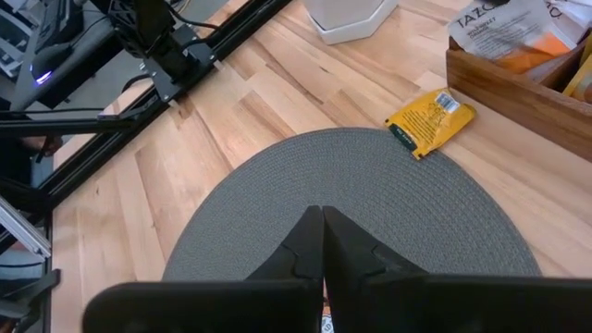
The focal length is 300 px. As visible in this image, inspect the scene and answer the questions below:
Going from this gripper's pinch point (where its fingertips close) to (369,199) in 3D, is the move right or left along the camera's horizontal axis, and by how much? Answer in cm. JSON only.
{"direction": "right", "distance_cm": 6.5}

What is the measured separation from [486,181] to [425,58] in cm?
17.2

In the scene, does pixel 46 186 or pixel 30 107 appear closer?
pixel 46 186

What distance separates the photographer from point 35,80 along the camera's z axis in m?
0.763

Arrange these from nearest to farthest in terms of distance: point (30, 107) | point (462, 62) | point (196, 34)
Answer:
point (462, 62) < point (196, 34) < point (30, 107)

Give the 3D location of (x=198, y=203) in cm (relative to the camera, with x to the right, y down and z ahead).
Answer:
(-12.6, 4.7, 39.9)

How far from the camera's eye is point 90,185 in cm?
54.0

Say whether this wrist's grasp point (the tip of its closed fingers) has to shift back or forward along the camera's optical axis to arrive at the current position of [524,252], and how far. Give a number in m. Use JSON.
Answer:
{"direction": "forward", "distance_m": 0.114}

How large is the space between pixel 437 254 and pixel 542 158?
0.121 metres

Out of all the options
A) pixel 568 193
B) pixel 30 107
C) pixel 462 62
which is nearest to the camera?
pixel 568 193

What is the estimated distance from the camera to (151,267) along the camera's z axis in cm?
37.9

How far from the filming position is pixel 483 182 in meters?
0.261

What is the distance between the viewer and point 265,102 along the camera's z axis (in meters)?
0.442

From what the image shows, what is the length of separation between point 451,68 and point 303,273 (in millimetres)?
309

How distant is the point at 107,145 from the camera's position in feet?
1.801

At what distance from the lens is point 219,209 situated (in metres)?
0.376

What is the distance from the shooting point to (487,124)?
284mm

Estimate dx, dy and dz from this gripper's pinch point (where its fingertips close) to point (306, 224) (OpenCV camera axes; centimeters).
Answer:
(-0.7, -0.2, -2.2)

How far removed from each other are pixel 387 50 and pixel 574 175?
0.797ft

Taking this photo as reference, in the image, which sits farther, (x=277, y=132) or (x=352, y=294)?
(x=277, y=132)

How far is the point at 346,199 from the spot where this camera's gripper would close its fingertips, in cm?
20.4

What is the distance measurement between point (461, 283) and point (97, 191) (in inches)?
23.76

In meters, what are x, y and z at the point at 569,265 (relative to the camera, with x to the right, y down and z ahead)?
(0.195, 0.068, 0.210)

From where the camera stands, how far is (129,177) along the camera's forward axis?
499 millimetres

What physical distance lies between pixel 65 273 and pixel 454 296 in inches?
22.39

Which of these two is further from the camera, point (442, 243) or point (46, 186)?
point (46, 186)

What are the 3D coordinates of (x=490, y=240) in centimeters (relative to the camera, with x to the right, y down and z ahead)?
(15.7, 5.7, 23.6)
